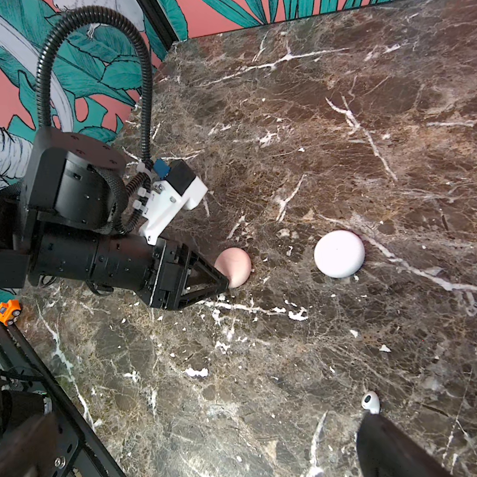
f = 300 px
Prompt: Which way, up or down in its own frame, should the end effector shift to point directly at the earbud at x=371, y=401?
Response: down

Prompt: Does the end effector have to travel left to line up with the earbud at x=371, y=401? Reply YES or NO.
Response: NO

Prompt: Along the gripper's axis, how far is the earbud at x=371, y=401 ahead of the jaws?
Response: 11.9 centimetres

